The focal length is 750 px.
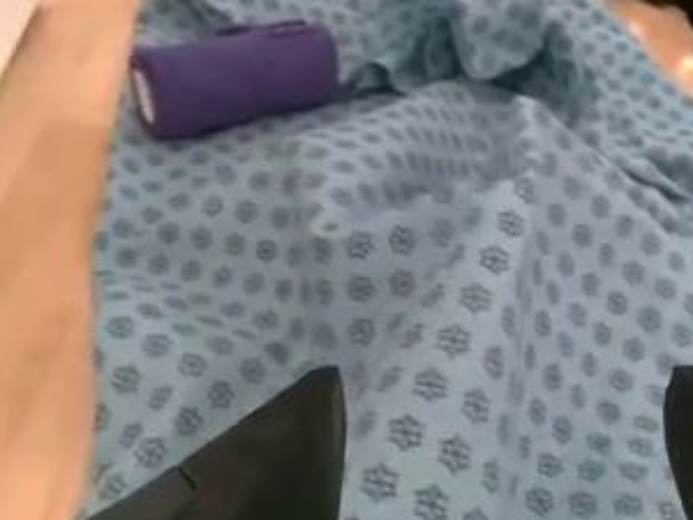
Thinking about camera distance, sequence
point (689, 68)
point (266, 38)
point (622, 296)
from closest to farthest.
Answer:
point (622, 296), point (266, 38), point (689, 68)

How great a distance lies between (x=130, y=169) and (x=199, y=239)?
56 millimetres

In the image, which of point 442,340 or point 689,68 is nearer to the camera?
point 442,340

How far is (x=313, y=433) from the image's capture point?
0.09 meters

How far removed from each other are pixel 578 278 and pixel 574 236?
16 millimetres

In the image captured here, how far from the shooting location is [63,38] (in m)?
0.45

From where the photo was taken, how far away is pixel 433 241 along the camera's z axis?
0.26 meters

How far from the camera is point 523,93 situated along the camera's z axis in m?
0.44

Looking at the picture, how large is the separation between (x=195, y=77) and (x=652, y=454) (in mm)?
272

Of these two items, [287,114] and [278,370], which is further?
[287,114]

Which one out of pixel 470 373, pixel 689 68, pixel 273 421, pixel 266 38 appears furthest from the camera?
pixel 689 68

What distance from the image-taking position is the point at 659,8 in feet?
2.03

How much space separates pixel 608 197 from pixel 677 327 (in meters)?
0.06

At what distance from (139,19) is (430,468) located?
35.9cm

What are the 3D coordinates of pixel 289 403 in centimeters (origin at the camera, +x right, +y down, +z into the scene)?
(-0.7, 1.8, 9.3)

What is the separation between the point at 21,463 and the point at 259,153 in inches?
7.35

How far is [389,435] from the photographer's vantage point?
7.88 inches

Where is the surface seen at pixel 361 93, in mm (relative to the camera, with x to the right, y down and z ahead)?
(10, -95, 429)

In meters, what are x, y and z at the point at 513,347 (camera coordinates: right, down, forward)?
(0.052, 0.027, 0.226)

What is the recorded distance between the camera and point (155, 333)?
29.9 centimetres

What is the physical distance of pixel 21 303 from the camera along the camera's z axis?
0.31 meters

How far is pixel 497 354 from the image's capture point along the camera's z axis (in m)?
0.22

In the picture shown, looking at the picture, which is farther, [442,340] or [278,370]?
[278,370]
